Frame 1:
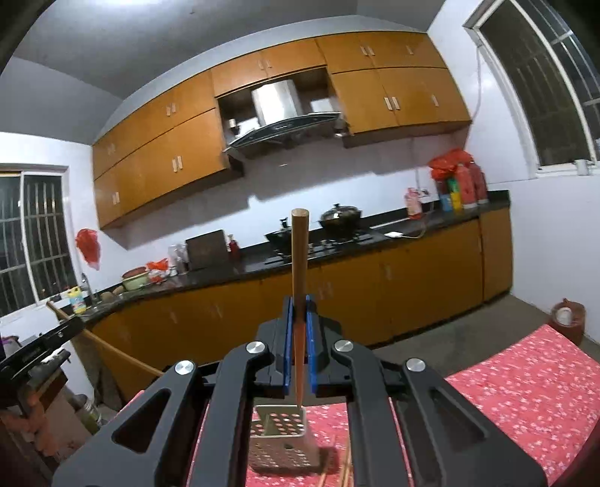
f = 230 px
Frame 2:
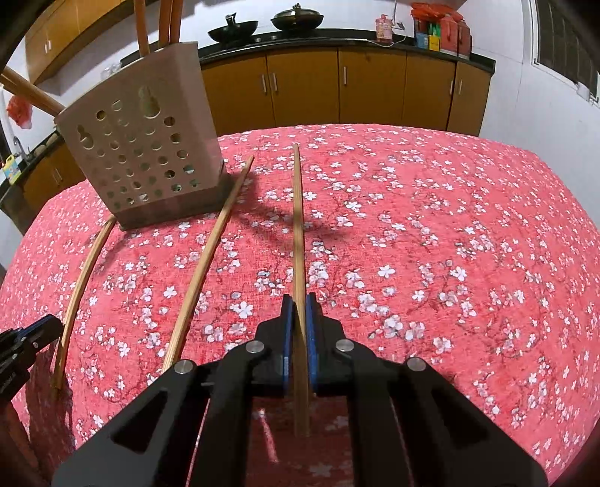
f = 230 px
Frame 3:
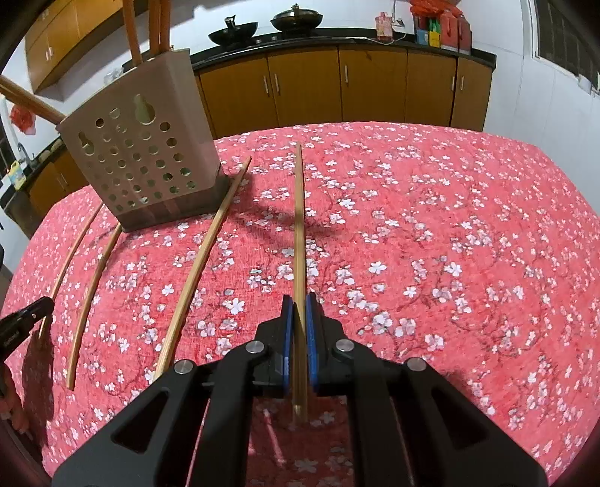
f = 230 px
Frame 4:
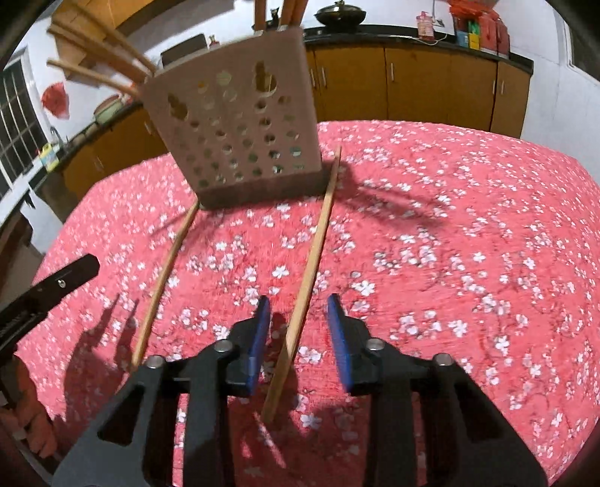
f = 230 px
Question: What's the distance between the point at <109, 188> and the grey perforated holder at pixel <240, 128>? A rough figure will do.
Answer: My estimate is 0.4 m.

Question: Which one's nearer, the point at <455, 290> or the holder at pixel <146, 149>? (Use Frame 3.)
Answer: It looks like the point at <455, 290> is nearer.

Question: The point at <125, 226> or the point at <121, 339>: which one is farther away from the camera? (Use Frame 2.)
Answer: That's the point at <125, 226>.

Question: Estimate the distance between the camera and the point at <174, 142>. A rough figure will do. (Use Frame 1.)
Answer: Estimated at 1.5 m.

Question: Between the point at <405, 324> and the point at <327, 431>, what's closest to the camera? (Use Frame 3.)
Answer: Closer: the point at <327, 431>

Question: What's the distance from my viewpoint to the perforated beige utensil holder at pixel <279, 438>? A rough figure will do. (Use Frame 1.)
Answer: 0.2 m from the camera.

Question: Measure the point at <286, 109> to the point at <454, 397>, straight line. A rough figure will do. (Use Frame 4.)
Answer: About 0.2 m apart.

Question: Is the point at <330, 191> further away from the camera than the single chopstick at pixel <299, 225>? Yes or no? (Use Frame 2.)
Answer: yes

